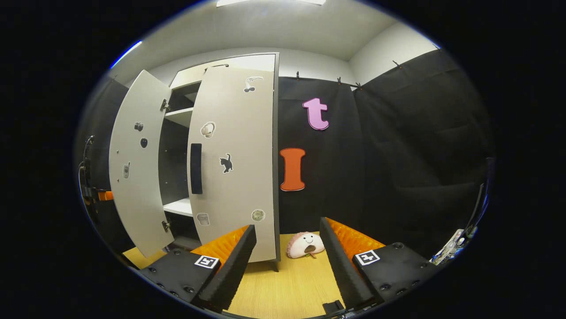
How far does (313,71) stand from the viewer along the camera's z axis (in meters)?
1.377

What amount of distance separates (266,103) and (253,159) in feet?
0.749

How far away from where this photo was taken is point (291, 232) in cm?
91.5

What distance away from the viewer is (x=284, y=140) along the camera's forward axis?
950mm

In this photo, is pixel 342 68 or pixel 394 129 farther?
pixel 342 68

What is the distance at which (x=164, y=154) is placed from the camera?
1.541 feet

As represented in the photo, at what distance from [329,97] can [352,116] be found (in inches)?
10.40

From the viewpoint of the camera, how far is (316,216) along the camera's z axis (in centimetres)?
94.4

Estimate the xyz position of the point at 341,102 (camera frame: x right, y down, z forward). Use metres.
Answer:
(0.486, -0.578, 1.016)

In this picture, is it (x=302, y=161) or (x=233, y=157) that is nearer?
(x=233, y=157)

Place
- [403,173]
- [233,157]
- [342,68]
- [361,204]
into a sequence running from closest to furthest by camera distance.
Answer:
1. [233,157]
2. [403,173]
3. [361,204]
4. [342,68]

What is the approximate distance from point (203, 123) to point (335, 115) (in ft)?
3.113

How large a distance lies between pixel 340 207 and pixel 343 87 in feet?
3.845

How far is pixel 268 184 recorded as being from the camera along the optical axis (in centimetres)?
44.4

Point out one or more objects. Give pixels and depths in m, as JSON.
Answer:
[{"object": "pink plush toy", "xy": [305, 244], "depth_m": 0.612}]

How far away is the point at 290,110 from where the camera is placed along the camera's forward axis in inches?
38.23

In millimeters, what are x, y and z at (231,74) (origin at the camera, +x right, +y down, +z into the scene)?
(-216, -411, 437)

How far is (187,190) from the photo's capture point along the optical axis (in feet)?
2.196
